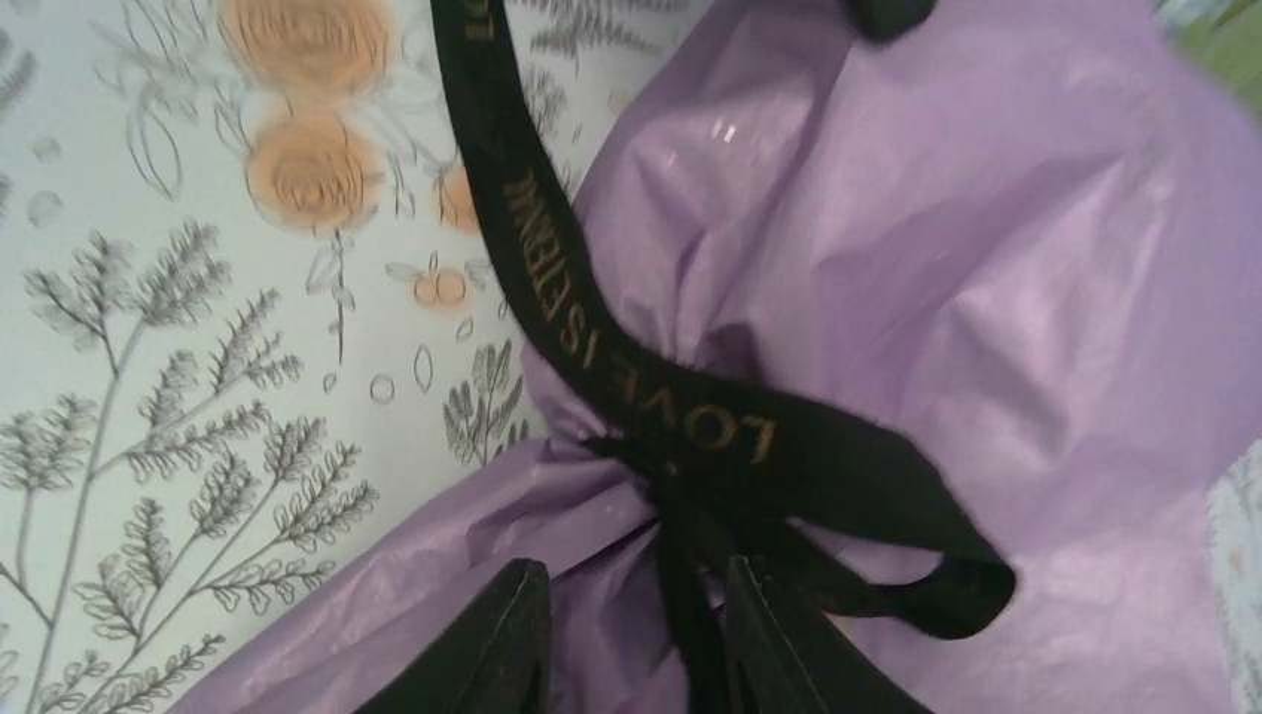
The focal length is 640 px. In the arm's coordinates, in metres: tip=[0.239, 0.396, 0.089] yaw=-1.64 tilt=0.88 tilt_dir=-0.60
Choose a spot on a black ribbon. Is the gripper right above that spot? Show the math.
Black ribbon: pixel (750, 457)
Going straight down, the gripper lands at: (494, 573)
Gap right in the picture: about 0.027 m
Gap up in the picture: about 0.023 m
Picture right, in the arm's axes = (cos(yaw), sin(yaw)) = (cos(-1.64), sin(-1.64)) = (-0.069, -0.998)
Picture up, in the arm's axes = (-sin(yaw), cos(yaw)) = (0.998, -0.069)
Move = gap right * picture right + gap up * picture up = 0.027 * (-0.069, -0.998) + 0.023 * (0.998, -0.069) = (0.021, -0.029) m
New position = tip + move = (0.239, 0.396) + (0.021, -0.029) = (0.260, 0.367) m
Distance to move = sqrt(0.021^2 + (-0.029)^2) = 0.036 m
Lined up (within 0.02 m)? 0.036 >= 0.02, so no
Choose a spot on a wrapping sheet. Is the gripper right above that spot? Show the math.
Wrapping sheet: pixel (921, 229)
Going straight down, the gripper lands at: (494, 573)
Gap right in the picture: about 0.056 m
Gap up in the picture: about 0.067 m
Picture right, in the arm's axes = (cos(yaw), sin(yaw)) = (cos(-1.64), sin(-1.64)) = (-0.069, -0.998)
Picture up, in the arm's axes = (-sin(yaw), cos(yaw)) = (0.998, -0.069)
Move = gap right * picture right + gap up * picture up = 0.056 * (-0.069, -0.998) + 0.067 * (0.998, -0.069) = (0.063, -0.061) m
New position = tip + move = (0.239, 0.396) + (0.063, -0.061) = (0.302, 0.335) m
Distance to move = sqrt(0.063^2 + (-0.061)^2) = 0.088 m
Lined up (within 0.02 m)? 0.088 >= 0.02, so no
